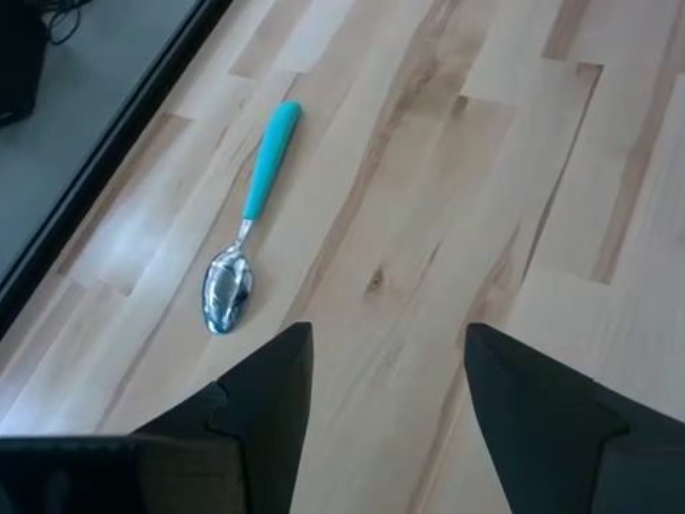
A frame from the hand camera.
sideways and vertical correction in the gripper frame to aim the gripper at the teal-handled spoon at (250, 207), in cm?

left 8.3, down 2.4

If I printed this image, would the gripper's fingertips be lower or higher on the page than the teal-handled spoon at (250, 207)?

lower

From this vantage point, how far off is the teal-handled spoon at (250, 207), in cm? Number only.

34.2

